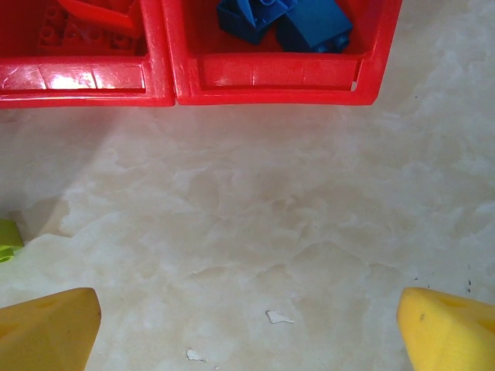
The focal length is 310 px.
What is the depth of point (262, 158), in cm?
20.3
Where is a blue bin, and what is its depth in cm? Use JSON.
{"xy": [278, 74], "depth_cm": 17.3}
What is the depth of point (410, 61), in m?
0.22
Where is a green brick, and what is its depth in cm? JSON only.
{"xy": [6, 239], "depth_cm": 17.9}
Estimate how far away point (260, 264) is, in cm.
18.7
